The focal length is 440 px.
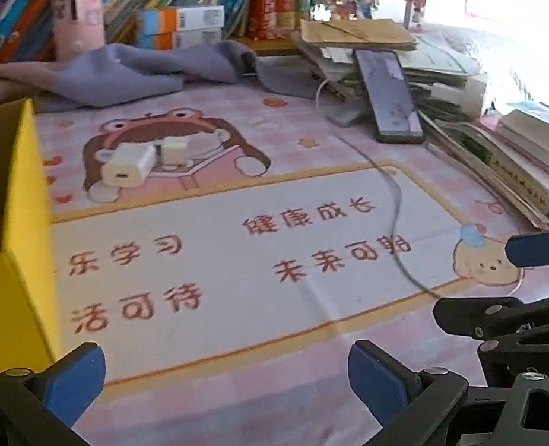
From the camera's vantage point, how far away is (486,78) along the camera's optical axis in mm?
600

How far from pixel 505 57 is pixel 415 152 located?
793 mm

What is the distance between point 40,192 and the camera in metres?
0.319

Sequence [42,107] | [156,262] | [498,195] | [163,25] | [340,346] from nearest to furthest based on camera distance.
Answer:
[340,346] < [156,262] < [498,195] < [42,107] < [163,25]

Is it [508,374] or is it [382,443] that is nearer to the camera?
[382,443]

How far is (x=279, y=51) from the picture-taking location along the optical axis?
0.777 m

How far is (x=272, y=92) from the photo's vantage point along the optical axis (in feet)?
2.238

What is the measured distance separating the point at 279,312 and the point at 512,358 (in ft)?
0.668

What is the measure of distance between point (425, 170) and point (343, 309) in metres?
0.269

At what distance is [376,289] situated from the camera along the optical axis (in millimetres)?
348

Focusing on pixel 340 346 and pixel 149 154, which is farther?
pixel 149 154

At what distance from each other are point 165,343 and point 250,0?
2.300ft

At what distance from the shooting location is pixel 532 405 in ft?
0.261

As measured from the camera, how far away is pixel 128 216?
0.394 metres

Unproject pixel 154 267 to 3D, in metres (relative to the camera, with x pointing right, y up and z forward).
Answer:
(-0.096, -0.035, 0.344)

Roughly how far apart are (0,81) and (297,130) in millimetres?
434

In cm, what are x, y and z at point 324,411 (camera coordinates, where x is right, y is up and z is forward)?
(3.5, -12.4, 27.3)

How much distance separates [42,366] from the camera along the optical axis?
22.2cm

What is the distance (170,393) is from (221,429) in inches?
1.54

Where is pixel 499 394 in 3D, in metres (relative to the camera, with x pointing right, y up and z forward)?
(0.050, -0.036, 0.083)

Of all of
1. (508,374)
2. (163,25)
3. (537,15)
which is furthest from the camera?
(537,15)

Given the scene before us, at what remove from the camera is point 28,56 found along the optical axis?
0.649 m

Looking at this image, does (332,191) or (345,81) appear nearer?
(332,191)
